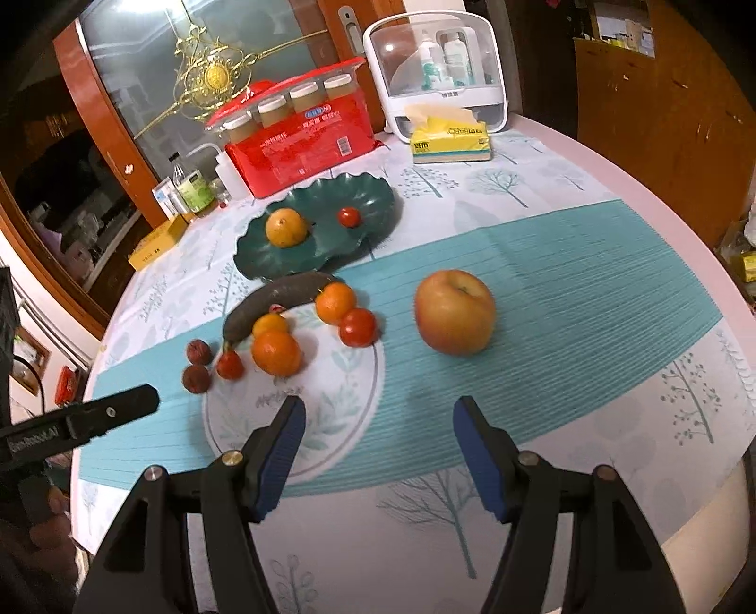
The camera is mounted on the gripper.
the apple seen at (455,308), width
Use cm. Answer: about 5.8cm
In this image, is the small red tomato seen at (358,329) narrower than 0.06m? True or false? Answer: true
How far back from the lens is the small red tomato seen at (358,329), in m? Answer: about 0.238m
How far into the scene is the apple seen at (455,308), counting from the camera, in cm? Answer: about 18.5cm
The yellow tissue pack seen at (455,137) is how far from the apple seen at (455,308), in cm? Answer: about 36.0cm
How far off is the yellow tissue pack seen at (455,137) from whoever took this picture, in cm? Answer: about 38.3cm
